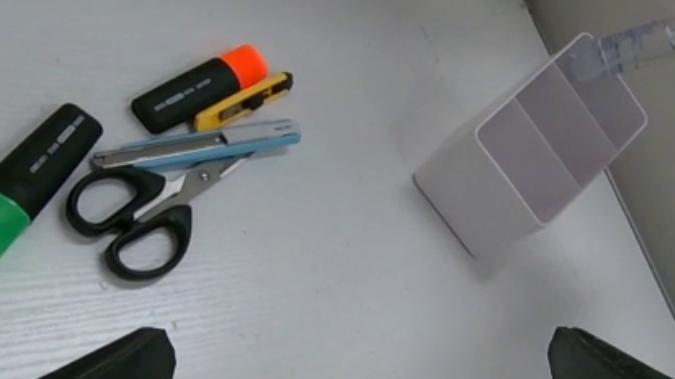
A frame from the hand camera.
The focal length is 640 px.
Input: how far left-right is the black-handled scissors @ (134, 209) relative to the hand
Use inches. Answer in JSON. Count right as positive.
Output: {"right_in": -4.9}
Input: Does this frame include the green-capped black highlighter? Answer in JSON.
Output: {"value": true}
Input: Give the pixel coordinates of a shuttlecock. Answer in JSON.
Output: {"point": null}
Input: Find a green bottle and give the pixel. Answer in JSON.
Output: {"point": null}
